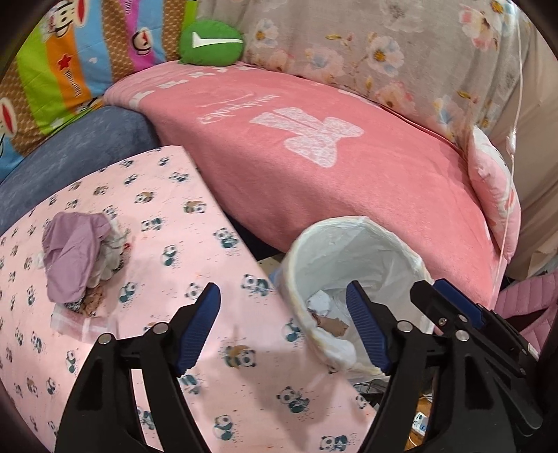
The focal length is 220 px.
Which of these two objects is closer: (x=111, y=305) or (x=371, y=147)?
(x=111, y=305)

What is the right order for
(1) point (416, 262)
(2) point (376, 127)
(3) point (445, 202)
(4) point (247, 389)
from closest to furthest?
(4) point (247, 389)
(1) point (416, 262)
(3) point (445, 202)
(2) point (376, 127)

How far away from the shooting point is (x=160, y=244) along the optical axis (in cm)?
26.6

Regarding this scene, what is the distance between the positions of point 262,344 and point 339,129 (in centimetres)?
50.2

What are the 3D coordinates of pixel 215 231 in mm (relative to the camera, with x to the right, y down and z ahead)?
(-98, 4, 298)

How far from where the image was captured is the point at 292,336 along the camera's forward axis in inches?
8.95

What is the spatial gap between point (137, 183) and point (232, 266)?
24.9 centimetres

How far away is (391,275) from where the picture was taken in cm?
35.7

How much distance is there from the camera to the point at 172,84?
0.568m

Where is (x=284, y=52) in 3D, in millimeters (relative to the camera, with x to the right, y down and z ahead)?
(0, -846, 772)

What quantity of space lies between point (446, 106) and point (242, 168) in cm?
83.2

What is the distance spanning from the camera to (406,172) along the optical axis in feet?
1.425

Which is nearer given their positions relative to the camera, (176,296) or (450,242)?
(176,296)

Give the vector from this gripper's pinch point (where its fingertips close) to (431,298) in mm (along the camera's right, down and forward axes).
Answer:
(99, 12, -17)

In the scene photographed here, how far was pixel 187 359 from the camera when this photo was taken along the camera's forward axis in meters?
0.068

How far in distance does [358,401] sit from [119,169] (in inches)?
22.38

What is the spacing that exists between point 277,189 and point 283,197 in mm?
19

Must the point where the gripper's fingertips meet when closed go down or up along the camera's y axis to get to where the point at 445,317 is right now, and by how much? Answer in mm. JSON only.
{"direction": "down", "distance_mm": 19}

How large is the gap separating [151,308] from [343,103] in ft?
2.576

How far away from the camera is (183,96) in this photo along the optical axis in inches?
19.58

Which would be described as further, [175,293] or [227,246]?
[227,246]

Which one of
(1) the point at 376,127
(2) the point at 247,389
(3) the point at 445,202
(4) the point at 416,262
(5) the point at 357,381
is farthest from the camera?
(1) the point at 376,127

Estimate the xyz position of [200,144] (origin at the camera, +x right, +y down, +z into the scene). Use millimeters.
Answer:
(-192, -193, 442)

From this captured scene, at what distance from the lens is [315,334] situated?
215mm

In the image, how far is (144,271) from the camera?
0.778ft

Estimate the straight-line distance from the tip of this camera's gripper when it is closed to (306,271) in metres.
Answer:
0.284

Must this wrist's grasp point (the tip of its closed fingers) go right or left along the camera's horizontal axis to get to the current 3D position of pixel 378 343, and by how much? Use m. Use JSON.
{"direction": "right", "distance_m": 0.039}
